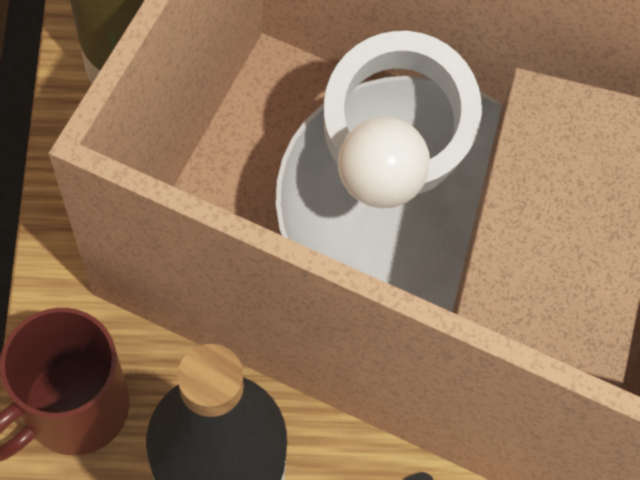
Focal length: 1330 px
how wide would u say the ball is
Spell it out.
Answer: five centimetres
Which is more close to camera, the bottle at column 216, row 424 or the box at column 559, row 225?
Answer: the bottle
